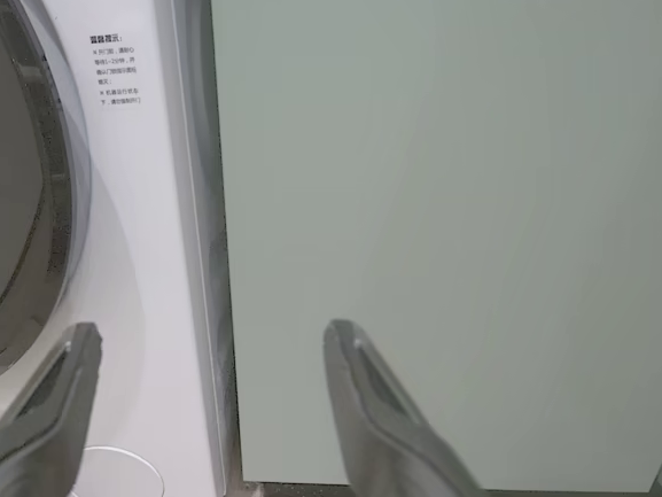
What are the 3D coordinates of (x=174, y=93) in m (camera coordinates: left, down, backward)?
(0.113, -0.114, -0.408)

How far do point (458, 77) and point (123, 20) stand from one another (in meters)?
0.237

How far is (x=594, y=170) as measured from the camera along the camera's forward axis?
1.545ft

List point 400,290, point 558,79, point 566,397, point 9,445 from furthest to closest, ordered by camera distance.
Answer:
point 566,397 > point 400,290 > point 558,79 > point 9,445

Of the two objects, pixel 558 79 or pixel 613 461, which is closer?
pixel 558 79

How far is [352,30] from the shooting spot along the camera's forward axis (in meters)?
0.410

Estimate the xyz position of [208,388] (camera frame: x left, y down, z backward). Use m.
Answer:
(0.119, 0.139, -0.536)

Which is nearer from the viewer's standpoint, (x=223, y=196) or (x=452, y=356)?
(x=223, y=196)

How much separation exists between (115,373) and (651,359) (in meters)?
0.489

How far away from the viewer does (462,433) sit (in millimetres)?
582

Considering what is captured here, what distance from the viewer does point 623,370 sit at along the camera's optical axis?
559 millimetres

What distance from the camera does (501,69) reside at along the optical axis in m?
0.432

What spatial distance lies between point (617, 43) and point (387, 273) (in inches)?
8.78

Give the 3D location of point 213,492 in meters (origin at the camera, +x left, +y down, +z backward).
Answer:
(0.126, 0.272, -0.593)

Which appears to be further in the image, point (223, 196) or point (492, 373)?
point (492, 373)

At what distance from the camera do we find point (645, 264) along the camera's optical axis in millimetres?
511

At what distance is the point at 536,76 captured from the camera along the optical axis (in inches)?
17.20

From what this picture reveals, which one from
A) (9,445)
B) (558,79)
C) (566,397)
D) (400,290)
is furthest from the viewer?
(566,397)

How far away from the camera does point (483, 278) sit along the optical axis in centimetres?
50.4

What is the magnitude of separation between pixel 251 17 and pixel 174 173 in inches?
4.87

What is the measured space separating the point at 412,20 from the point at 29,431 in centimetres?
39.4

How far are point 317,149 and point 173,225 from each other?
5.03 inches

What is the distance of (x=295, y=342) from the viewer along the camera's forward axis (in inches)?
20.46
